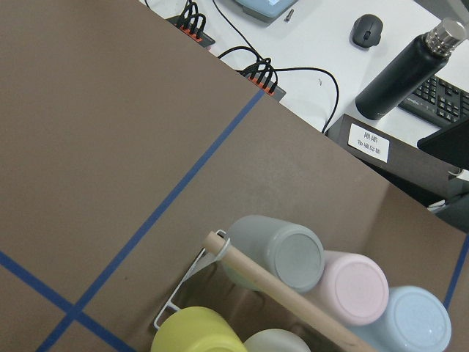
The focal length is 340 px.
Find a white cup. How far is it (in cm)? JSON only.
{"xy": [272, 340], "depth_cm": 28.9}
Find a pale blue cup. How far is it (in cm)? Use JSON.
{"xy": [414, 324], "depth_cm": 28.1}
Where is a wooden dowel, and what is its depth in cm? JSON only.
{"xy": [235, 259], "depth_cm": 24.3}
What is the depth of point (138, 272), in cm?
38.7
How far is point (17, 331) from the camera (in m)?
0.335
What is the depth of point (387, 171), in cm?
59.2
